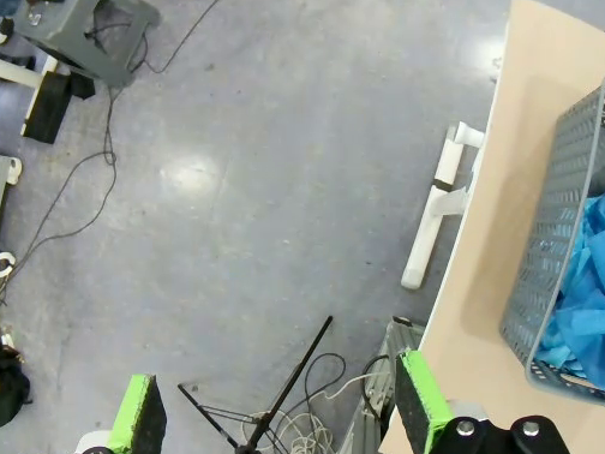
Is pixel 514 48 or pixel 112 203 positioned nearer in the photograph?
pixel 514 48

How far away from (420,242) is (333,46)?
0.69 m

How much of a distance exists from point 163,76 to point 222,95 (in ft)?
0.81

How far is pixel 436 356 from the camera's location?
0.47m

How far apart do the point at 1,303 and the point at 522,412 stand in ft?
6.43

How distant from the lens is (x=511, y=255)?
0.46 metres

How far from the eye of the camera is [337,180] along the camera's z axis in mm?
1349

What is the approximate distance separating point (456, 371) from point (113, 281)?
1336mm

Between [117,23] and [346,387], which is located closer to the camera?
[346,387]

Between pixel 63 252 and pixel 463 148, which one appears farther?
pixel 63 252

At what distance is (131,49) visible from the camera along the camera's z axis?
1379 mm

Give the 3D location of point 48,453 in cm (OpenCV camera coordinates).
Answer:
(-116.7, 104.2, 156.7)

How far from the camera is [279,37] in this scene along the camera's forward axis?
1.37 meters

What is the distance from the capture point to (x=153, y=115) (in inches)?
56.73

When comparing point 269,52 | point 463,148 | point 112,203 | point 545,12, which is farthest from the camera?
point 112,203

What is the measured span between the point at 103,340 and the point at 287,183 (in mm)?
914

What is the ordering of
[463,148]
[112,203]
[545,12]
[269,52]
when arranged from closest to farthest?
[545,12]
[463,148]
[269,52]
[112,203]

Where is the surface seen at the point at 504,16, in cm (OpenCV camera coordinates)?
(69.5, -72.1, 125.2)

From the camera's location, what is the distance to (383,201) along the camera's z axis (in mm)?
1330

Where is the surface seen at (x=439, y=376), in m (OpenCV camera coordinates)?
(0.162, 0.173, 0.470)

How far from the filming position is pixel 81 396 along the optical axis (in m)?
1.52

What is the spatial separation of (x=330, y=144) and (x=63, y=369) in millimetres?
1375

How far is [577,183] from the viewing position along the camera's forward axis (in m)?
0.34
